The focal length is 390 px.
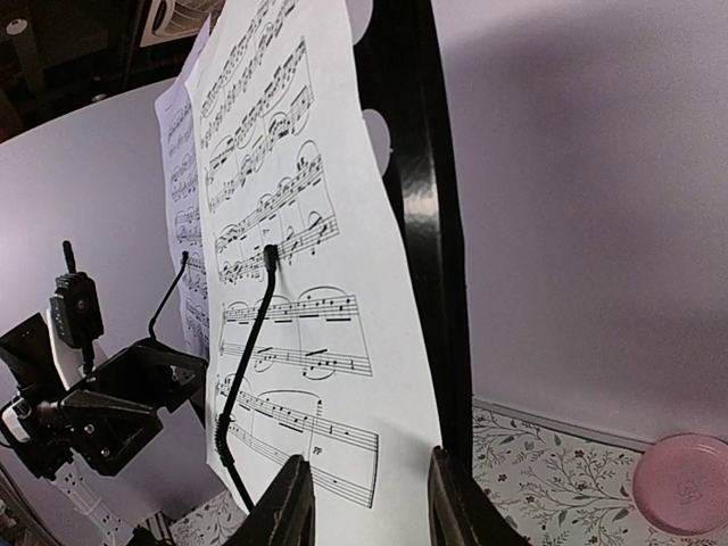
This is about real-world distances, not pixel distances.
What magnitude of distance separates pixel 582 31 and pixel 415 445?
57.2 cm

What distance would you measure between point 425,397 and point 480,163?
606 mm

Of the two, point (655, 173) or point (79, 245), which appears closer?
point (655, 173)

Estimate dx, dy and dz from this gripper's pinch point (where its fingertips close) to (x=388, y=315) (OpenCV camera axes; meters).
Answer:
(0.005, -0.040, 0.012)

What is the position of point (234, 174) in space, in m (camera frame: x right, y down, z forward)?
(-0.071, -0.052, 0.198)

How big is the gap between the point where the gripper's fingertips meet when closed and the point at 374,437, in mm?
21

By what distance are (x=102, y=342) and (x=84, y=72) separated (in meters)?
3.076

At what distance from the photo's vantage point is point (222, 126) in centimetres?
20.7

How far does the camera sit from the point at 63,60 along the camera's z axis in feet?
6.860

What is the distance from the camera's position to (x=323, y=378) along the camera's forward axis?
0.137 metres

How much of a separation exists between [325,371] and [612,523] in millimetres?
589

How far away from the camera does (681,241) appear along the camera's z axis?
399mm

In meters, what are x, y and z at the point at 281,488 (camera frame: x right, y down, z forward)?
(-0.018, 0.047, 0.074)

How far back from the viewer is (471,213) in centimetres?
68.5

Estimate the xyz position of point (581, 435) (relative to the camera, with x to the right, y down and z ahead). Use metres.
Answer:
(0.406, 0.309, 0.607)

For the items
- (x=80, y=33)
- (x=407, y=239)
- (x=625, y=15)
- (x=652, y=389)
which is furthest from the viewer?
(x=80, y=33)

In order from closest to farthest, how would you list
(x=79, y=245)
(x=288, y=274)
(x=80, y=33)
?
(x=288, y=274) → (x=79, y=245) → (x=80, y=33)

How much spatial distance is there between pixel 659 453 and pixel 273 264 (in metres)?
0.676

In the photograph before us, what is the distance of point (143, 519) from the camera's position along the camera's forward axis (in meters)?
0.730

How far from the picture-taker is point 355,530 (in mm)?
121

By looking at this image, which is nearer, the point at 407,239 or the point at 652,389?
the point at 407,239

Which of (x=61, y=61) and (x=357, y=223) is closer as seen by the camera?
(x=357, y=223)

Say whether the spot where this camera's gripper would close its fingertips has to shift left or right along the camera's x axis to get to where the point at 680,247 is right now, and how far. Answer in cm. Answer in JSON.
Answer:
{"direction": "right", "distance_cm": 42.3}

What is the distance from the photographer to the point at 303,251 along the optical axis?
14.3 centimetres

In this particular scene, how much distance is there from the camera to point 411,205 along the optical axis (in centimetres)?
9.2

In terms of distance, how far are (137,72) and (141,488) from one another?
11.102 feet

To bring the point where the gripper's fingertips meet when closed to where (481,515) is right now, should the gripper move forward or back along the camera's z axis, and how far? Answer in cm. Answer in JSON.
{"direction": "back", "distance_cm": 3.2}
